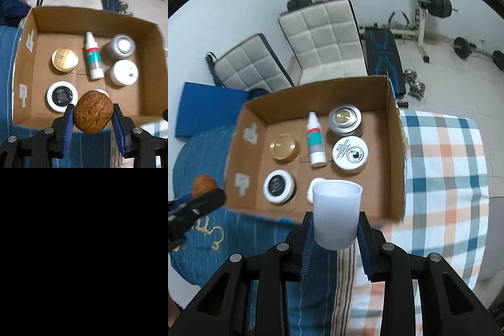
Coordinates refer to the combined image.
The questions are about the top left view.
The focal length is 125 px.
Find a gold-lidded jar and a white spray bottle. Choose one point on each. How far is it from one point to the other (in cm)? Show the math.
Gold-lidded jar: pixel (65, 60), depth ≈ 30.2 cm
White spray bottle: pixel (93, 56), depth ≈ 32.3 cm
Gap in the image plane ≈ 7.2 cm
Depth gap = 32.3 - 30.2 = 2.1 cm
Straight-line distance = sqrt(gap in the image plane^2 + depth gap^2) = sqrt(7.2^2 + 2.1^2) = 7.5 cm
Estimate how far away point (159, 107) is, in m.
0.283
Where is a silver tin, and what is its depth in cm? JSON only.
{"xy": [120, 47], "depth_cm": 31.2}
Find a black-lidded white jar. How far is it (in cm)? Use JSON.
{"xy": [62, 96], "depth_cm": 28.4}
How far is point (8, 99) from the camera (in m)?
0.280
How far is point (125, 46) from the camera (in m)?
0.315
